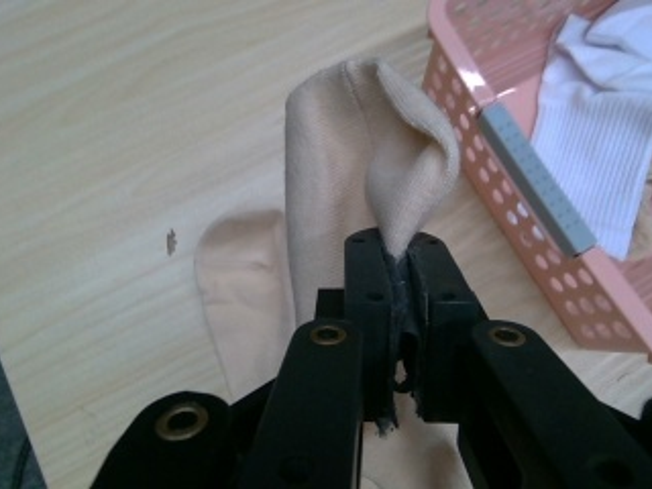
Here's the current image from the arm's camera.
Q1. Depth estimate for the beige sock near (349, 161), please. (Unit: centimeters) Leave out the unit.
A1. 13.4

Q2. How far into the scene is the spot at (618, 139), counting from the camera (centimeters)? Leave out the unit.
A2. 26.0

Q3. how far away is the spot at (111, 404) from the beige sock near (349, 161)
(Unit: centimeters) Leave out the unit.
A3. 20.8

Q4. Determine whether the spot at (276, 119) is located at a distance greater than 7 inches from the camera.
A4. yep

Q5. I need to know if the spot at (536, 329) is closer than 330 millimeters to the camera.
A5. yep

